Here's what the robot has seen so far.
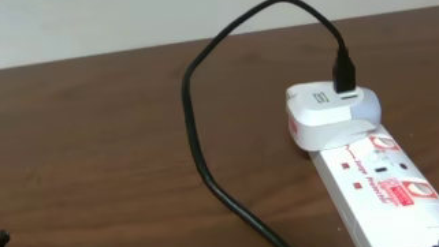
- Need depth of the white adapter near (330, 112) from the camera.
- 13.3 inches
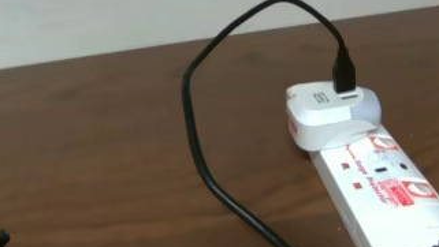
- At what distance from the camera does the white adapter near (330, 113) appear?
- 13.3 inches
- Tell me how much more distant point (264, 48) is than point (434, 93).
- 4.8 inches
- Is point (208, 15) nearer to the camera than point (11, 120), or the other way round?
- point (11, 120)
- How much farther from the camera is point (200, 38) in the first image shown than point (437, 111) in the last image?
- 8.0 inches
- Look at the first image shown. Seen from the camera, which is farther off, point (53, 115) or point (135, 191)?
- point (53, 115)
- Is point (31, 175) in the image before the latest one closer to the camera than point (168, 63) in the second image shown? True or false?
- true
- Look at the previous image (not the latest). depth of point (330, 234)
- 12.1 inches
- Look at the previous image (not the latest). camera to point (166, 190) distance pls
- 14.2 inches
